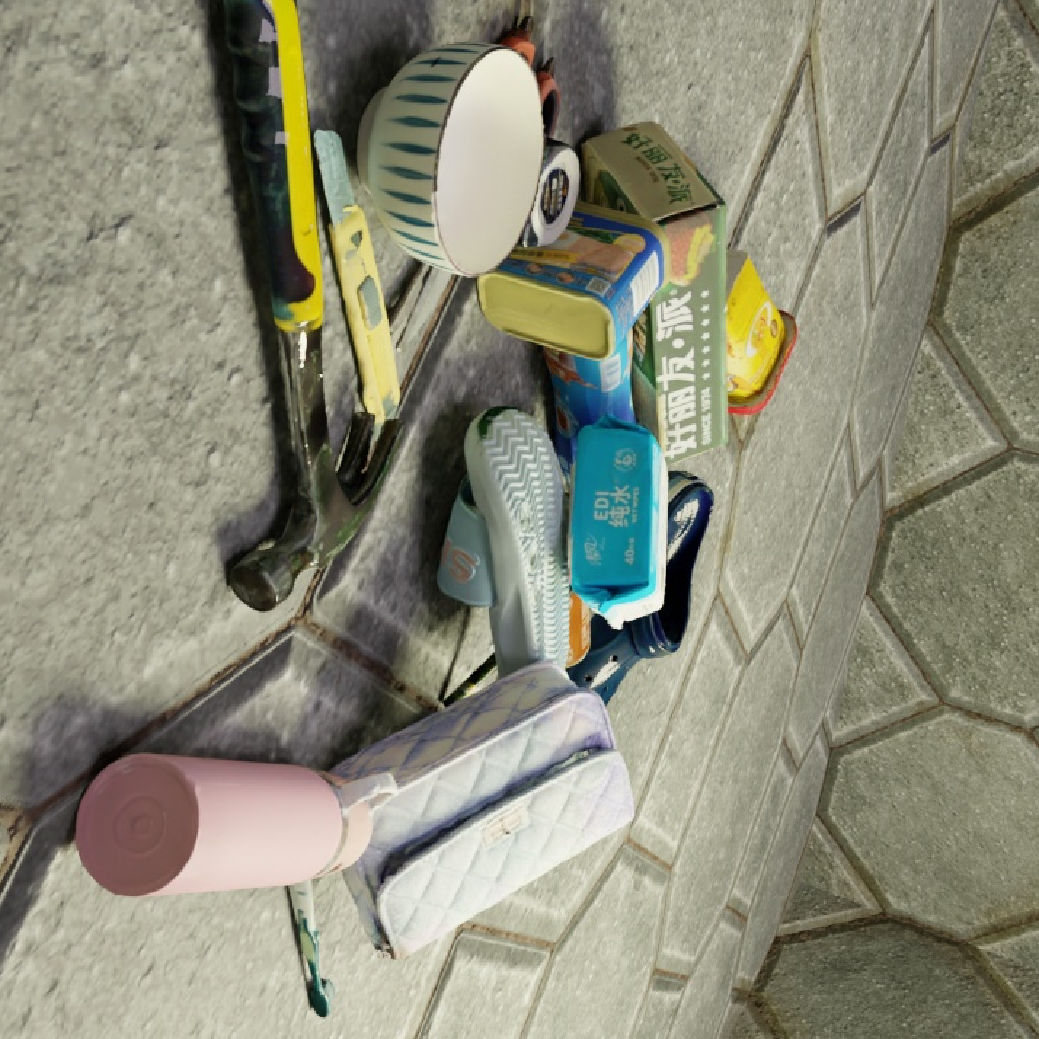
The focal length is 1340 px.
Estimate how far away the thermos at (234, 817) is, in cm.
69.8
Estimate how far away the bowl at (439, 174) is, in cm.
69.2
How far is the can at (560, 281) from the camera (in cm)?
85.8
